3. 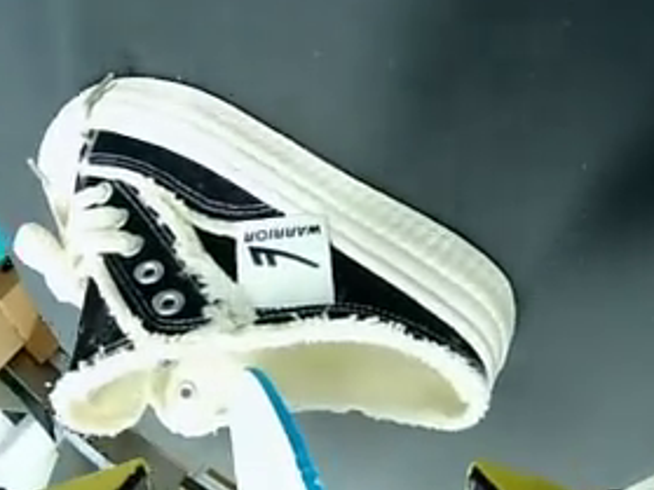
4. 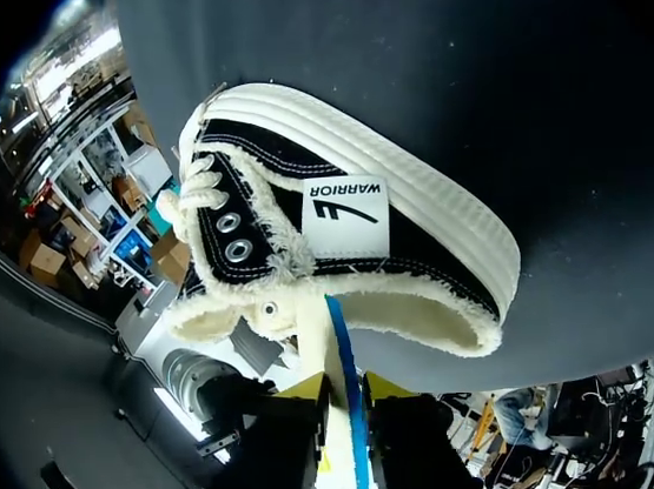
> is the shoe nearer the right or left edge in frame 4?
right
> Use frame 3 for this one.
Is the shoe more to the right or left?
left
